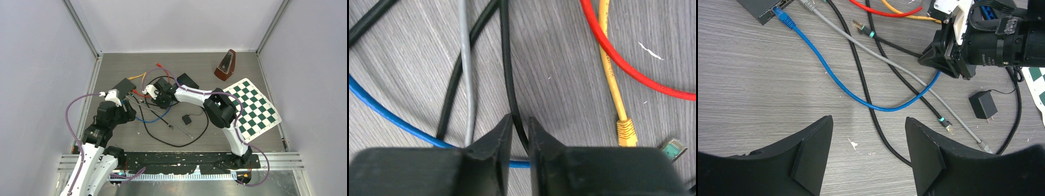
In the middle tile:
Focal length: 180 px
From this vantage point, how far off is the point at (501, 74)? 13.9 cm
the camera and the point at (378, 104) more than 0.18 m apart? no
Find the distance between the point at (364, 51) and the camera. 13.1 cm
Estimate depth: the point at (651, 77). 14.3 cm
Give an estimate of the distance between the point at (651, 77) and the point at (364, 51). 22.5 cm
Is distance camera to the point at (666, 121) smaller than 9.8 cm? no
